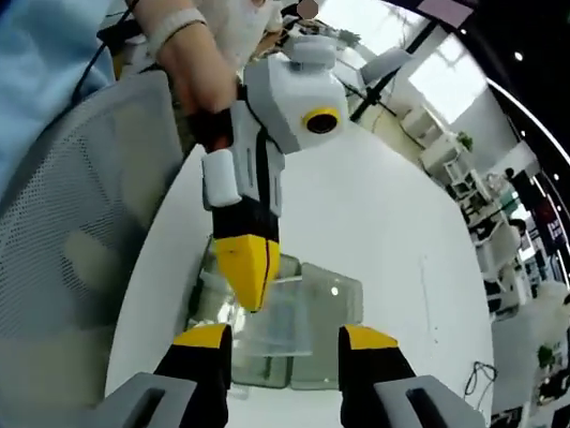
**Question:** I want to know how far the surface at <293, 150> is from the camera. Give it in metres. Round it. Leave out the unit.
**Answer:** 0.19

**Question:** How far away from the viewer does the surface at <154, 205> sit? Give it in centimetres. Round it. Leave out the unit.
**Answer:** 30

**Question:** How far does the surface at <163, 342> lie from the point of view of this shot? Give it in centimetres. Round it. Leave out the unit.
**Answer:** 20

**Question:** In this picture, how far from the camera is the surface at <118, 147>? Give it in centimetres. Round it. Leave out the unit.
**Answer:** 21

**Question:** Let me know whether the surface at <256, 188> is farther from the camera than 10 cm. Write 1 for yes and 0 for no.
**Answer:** 1

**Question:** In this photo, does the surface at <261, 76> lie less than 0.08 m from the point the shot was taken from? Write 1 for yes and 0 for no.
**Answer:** 0

